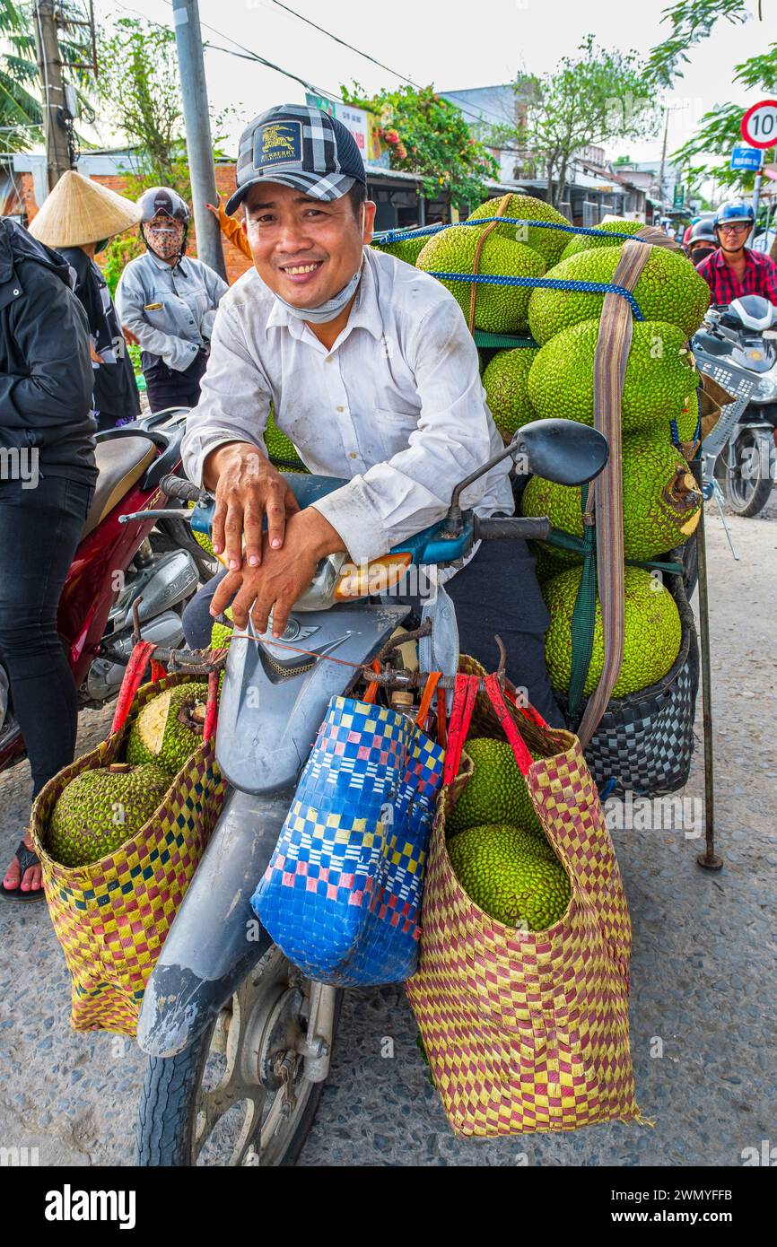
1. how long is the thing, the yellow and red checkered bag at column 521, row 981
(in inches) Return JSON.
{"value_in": 23.6}
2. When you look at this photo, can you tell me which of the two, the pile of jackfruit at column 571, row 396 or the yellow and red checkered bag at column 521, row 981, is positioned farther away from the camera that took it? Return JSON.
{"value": "pile of jackfruit"}
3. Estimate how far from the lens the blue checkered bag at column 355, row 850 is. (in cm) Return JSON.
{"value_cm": 130.8}
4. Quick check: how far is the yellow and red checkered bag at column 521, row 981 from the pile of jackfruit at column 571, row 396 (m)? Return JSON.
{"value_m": 1.036}
